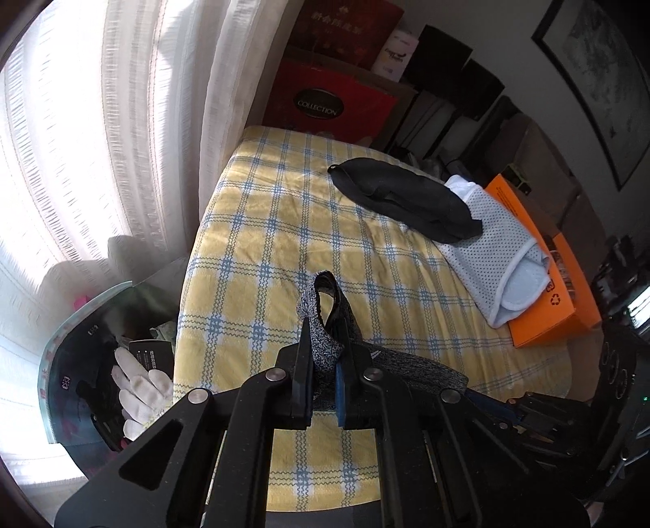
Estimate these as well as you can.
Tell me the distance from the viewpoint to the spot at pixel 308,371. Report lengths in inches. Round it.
3 in
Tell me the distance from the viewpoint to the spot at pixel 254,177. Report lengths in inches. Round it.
9 in
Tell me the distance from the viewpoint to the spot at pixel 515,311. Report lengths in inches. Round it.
9 in
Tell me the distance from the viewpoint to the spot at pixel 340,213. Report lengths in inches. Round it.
10 in
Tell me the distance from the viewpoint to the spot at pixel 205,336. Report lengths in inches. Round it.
6 in
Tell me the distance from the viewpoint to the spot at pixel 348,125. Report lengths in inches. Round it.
21 in
